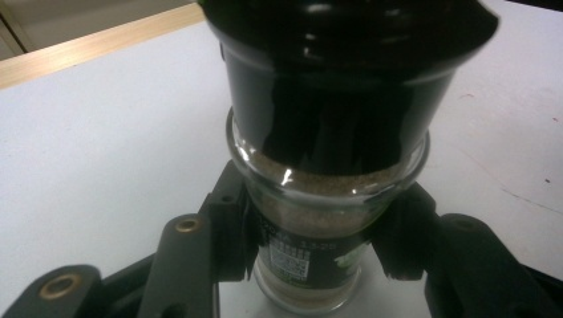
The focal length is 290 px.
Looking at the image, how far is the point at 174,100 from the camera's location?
19.8 cm

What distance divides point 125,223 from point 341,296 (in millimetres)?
102

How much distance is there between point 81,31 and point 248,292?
149.9 cm

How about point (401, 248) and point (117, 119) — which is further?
point (117, 119)

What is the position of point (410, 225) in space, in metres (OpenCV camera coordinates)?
(0.030, 0.015, 0.066)

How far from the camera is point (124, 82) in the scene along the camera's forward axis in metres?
0.211

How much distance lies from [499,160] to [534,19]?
23.9 cm

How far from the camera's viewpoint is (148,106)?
193 millimetres

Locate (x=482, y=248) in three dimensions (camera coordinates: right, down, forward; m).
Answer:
(0.036, 0.016, 0.051)

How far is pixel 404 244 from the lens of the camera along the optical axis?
0.066 m

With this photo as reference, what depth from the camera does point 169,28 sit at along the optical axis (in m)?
0.327

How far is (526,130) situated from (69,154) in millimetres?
275

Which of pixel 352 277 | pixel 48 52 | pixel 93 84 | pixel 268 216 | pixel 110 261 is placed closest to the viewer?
pixel 268 216

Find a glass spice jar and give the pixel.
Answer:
[319,199]

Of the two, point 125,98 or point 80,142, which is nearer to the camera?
point 80,142

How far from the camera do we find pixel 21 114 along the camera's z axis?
0.185m

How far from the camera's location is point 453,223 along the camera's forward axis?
0.060 meters

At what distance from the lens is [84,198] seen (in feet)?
0.471
